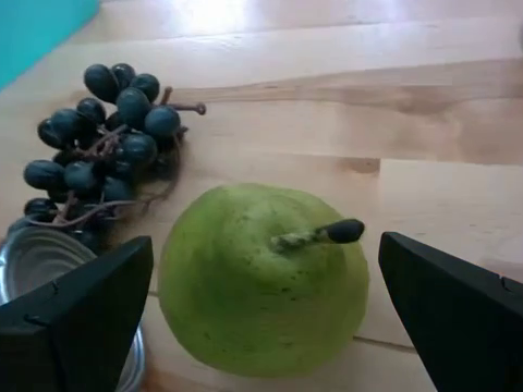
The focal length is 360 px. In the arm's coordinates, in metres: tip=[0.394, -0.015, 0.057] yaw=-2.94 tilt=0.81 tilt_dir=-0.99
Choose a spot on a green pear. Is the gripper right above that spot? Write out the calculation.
Green pear: pixel (259, 285)
Going straight down, the gripper lands at: (275, 253)
Offset right in the picture ≈ 0.000 m
Offset up in the picture ≈ -0.012 m
Picture right, in the arm's axes = (cos(yaw), sin(yaw)) = (cos(-2.94), sin(-2.94)) = (-0.980, -0.200)
Picture up, in the arm's axes = (-sin(yaw), cos(yaw)) = (0.200, -0.980)
Move = offset right * picture right + offset up * picture up = 0.000 * (-0.980, -0.200) + (-0.012) * (0.200, -0.980) = (-0.002, 0.012) m
Goal = tip + move = (0.394, -0.015) + (-0.002, 0.012) = (0.392, -0.003) m
Distance to move = sqrt((-0.002)^2 + 0.012^2) = 0.012 m
Lined up (within 0.02 m)? 0.012 < 0.02, so yes
